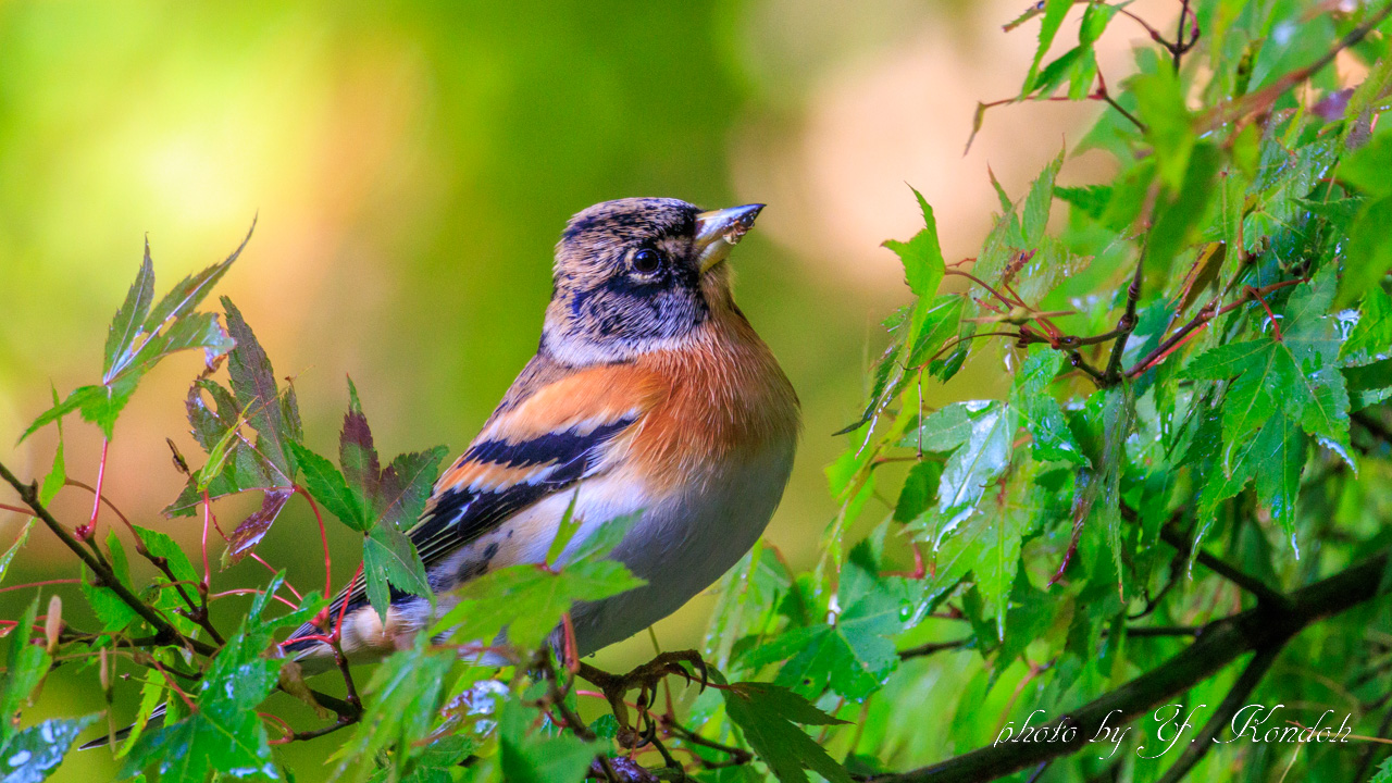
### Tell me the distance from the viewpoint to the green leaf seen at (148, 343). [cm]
~20.5 cm

